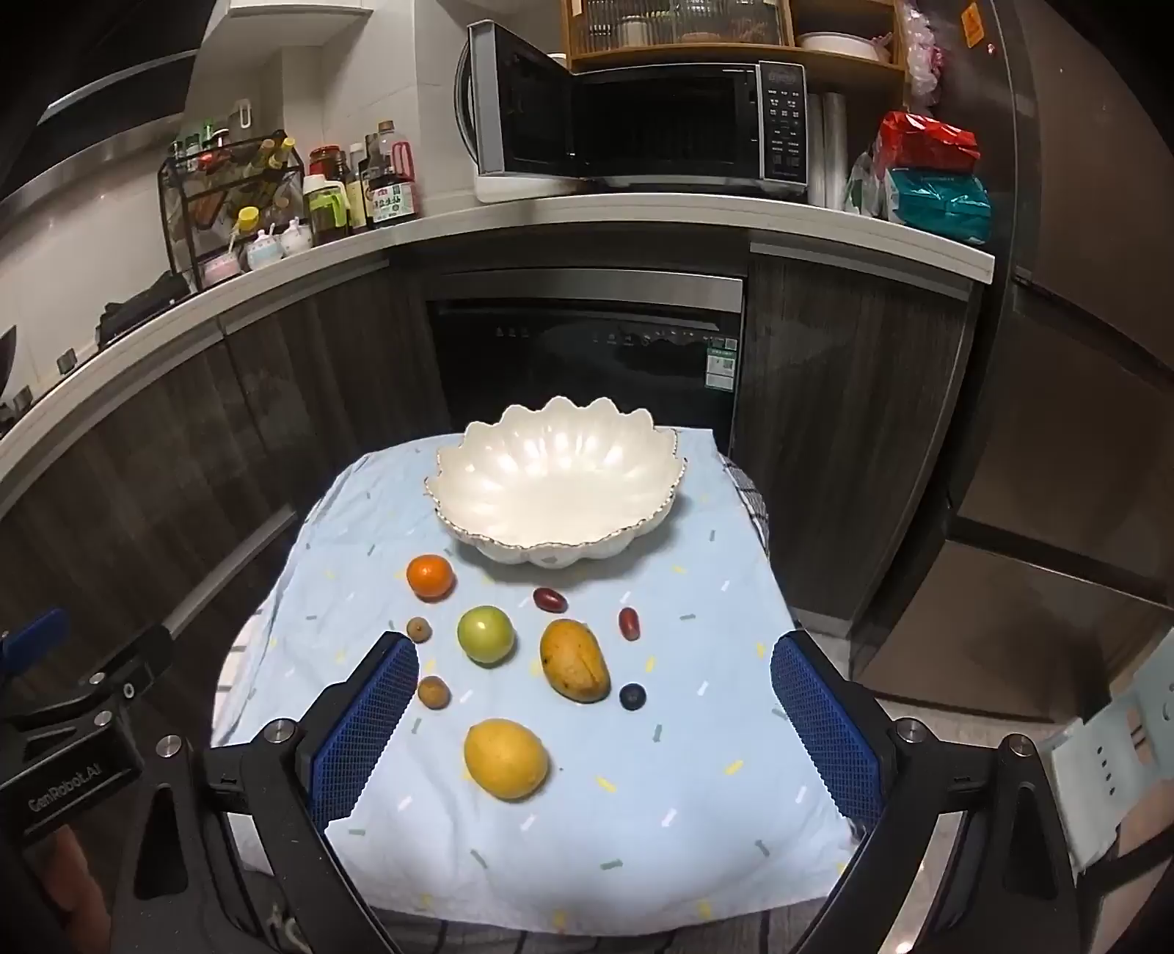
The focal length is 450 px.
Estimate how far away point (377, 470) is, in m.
0.612
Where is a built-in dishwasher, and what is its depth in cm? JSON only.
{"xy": [519, 336], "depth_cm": 74.4}
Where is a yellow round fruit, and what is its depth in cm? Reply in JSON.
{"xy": [507, 759], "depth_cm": 25.7}
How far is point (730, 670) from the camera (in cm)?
34.5
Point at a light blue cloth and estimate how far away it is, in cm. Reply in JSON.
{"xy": [698, 789], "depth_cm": 26.9}
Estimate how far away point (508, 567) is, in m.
0.460
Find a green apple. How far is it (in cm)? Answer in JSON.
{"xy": [483, 630], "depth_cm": 35.2}
